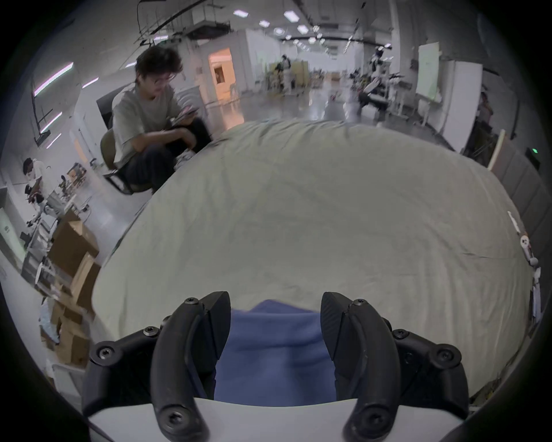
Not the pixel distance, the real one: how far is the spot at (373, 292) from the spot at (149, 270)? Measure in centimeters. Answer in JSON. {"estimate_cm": 44.7}
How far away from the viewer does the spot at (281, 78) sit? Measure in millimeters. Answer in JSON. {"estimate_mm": 4180}
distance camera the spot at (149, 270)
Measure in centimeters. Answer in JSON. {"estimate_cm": 28.4}
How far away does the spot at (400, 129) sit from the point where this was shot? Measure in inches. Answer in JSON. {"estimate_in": 77.3}
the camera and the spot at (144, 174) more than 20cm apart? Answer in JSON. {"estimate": true}
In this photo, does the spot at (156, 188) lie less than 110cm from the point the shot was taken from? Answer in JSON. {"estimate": true}
